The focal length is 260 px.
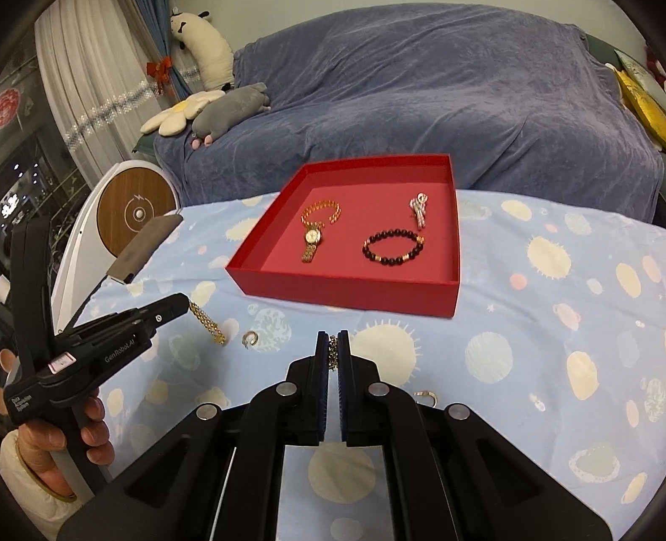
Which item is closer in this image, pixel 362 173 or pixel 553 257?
pixel 553 257

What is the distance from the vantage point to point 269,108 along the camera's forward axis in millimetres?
1147

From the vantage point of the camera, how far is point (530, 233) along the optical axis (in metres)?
0.26

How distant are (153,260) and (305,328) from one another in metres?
0.40

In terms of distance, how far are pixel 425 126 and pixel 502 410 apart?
2.385 ft

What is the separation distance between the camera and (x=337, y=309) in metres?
0.26

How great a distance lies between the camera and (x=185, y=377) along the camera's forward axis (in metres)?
0.24

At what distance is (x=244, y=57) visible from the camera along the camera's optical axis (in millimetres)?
1126

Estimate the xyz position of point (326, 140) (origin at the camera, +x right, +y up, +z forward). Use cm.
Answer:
(-2.2, 42.2, 76.6)

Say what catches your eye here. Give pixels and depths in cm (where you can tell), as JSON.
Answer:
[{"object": "thin gold necklace", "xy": [332, 354]}, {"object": "amber bracelet", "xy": [321, 210]}, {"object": "dark bead bracelet", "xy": [393, 247]}, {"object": "small gold hoop", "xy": [250, 339]}, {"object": "gold watch", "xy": [312, 244], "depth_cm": 33.0}]

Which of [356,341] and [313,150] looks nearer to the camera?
[356,341]

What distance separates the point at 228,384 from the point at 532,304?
31.1cm

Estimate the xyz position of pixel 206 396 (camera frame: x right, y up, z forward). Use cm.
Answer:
(-13.0, -12.9, 22.1)

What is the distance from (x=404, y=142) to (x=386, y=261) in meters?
0.57

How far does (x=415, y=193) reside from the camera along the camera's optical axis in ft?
1.17

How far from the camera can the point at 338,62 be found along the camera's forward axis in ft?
2.94

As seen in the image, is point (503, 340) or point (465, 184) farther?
point (465, 184)

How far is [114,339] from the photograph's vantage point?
0.10 metres
